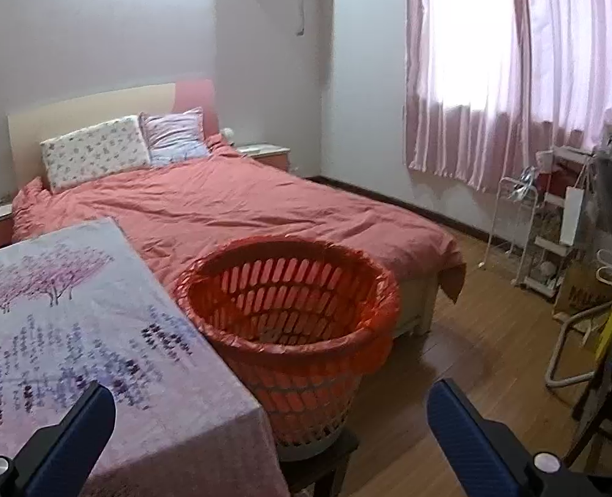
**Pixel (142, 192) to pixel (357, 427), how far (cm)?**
Somewhere around 140.6 cm.

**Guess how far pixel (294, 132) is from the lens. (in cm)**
Depth: 310.7 cm.

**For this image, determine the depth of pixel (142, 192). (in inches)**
66.5 in, roughly.

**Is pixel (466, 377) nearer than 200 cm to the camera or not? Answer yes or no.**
yes

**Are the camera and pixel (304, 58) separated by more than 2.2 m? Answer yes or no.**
yes

